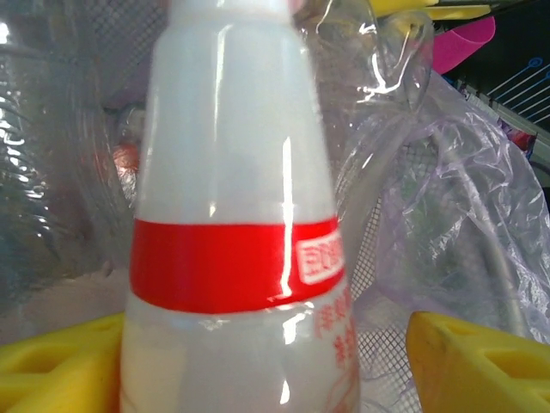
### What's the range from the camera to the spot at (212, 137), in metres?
Around 0.06 m.

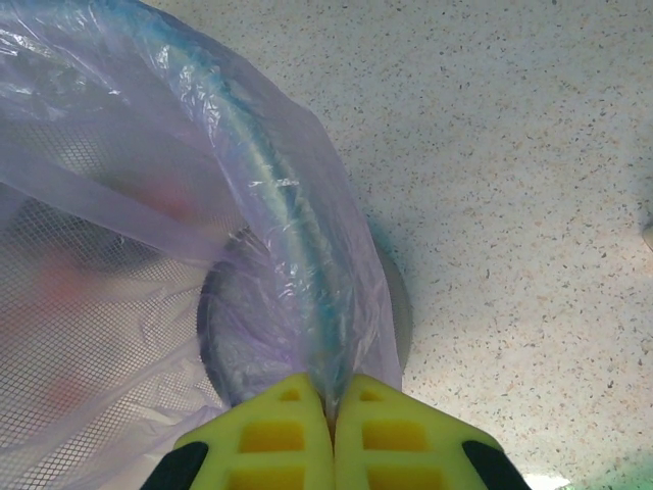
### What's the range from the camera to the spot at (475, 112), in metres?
Around 0.35 m.

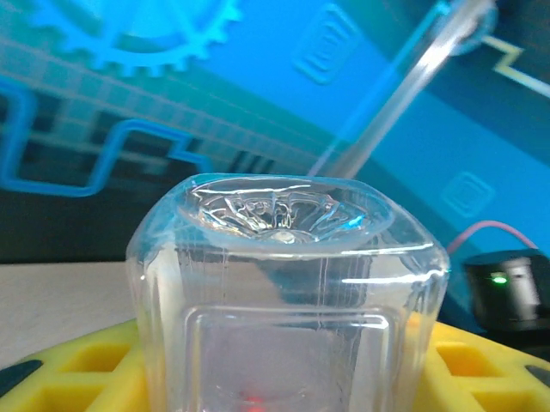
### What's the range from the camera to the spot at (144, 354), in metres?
Around 0.06 m.

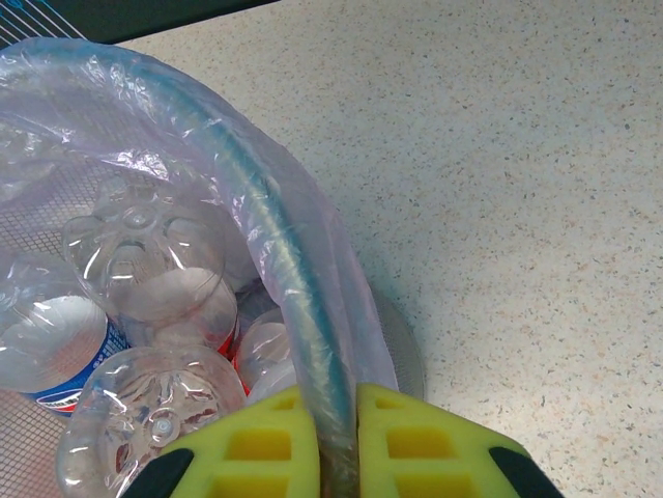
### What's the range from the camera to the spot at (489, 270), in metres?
Around 0.35 m.

